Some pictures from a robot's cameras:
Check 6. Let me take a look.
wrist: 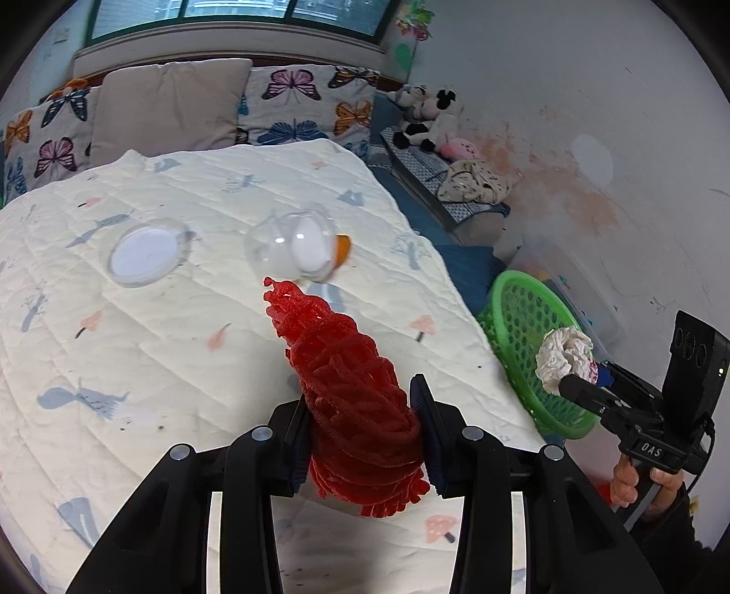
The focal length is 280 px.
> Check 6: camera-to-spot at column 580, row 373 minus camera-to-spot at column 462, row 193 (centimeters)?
-74.0 centimetres
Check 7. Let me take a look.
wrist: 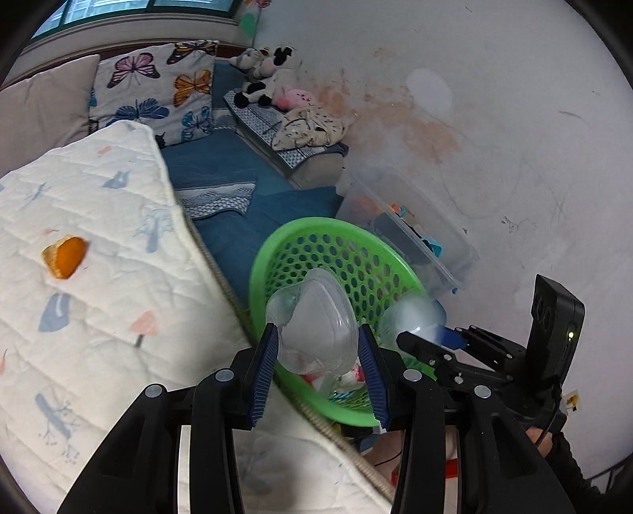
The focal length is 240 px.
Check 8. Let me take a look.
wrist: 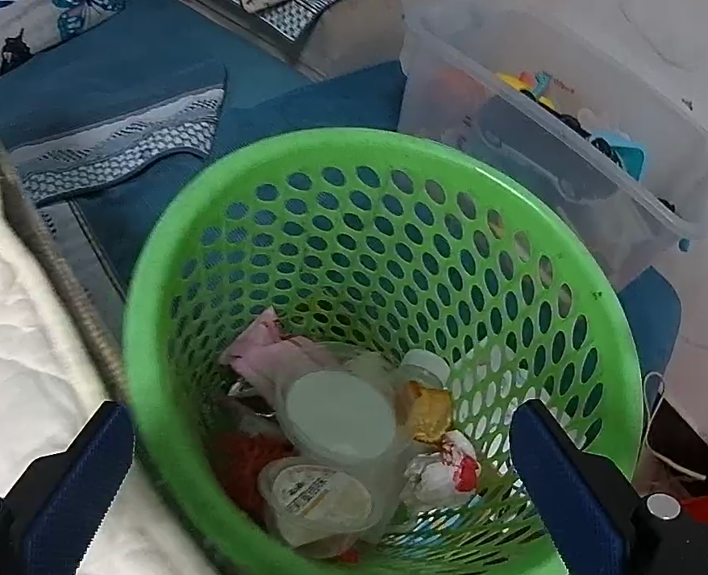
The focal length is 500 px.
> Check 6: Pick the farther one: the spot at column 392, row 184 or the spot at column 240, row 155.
The spot at column 392, row 184
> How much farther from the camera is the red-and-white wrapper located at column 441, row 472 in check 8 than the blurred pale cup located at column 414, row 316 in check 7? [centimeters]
9.3 centimetres
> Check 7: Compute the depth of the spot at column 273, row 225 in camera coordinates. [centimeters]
74.0 centimetres
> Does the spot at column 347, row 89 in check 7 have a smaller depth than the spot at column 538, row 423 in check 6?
No
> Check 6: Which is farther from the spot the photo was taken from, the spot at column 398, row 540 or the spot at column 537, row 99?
The spot at column 537, row 99
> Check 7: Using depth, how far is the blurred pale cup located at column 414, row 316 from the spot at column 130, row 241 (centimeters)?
29.3 centimetres
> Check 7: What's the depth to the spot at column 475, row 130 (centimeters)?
57.5 centimetres
